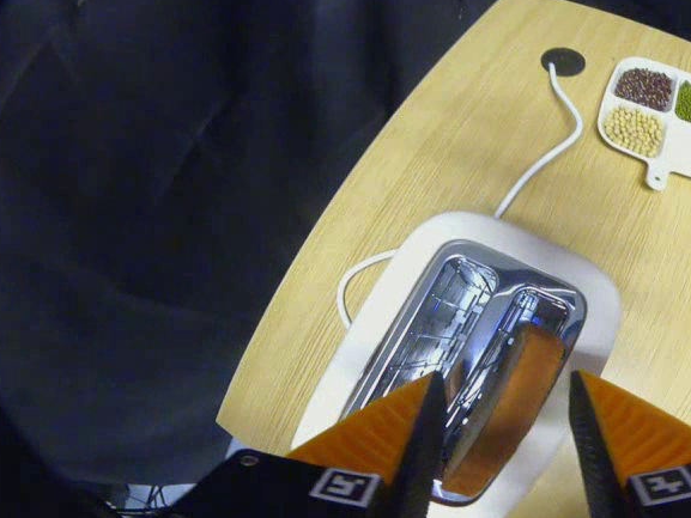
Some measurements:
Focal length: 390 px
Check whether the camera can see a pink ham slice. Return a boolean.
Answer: false
Of point (488, 360) and point (219, 91), which one is farther from the camera?
Answer: Ranking point (219, 91) and point (488, 360) by depth, the farther comes out as point (219, 91).
Where in the image do you see the wooden table, and how far from the camera (in cm)?
Answer: (690, 279), 25.7 centimeters
